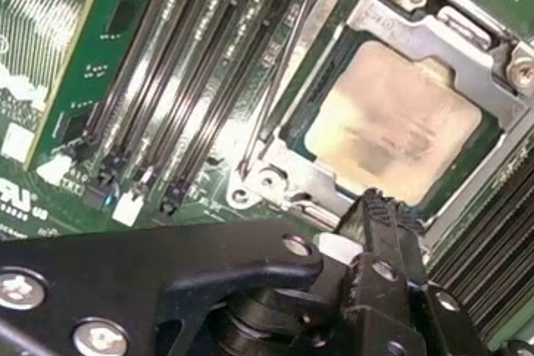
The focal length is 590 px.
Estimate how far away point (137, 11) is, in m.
0.15
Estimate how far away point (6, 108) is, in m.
0.18
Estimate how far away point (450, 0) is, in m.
0.16
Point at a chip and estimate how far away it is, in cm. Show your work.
Position in the image: (390, 128)
Edge pixels: (348, 188), (435, 62)
Span in pixels = sqrt((435 - 348)**2 + (188 - 62)**2) = 153 px
Real span ~ 4.6 cm
Distance from the camera = focal length * real span / span in pixels = 590 * 4.6 / 153 = 17.7 cm
